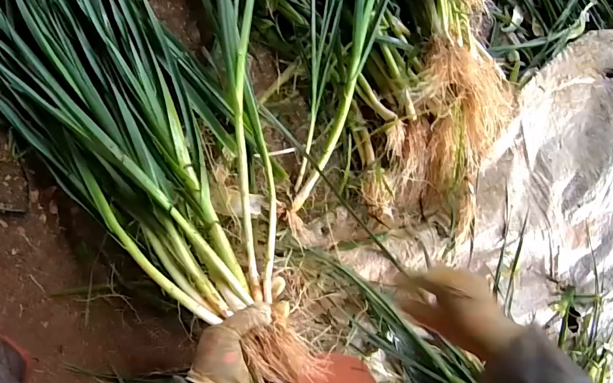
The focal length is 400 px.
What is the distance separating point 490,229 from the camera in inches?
22.84

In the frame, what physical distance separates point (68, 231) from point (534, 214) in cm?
74.6

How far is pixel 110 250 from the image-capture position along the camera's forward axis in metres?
0.517

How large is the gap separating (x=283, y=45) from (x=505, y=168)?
0.395 meters

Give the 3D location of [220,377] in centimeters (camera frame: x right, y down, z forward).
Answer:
(-7.7, 17.6, 34.7)

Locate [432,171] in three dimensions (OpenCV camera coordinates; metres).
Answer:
(0.186, -0.032, 0.573)

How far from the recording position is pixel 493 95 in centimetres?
53.5

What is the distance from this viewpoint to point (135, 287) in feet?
1.733

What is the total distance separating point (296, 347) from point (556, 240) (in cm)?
52.7

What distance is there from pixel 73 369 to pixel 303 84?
22.36 inches

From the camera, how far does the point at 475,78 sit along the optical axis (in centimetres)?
52.6

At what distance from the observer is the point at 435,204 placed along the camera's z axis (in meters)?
0.586

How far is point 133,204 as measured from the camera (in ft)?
1.450

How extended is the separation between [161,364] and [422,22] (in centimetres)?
64.8

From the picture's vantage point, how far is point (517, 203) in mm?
599

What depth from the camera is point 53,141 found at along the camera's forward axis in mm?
476

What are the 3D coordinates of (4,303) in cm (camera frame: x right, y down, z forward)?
(-47.8, 17.0, 49.0)
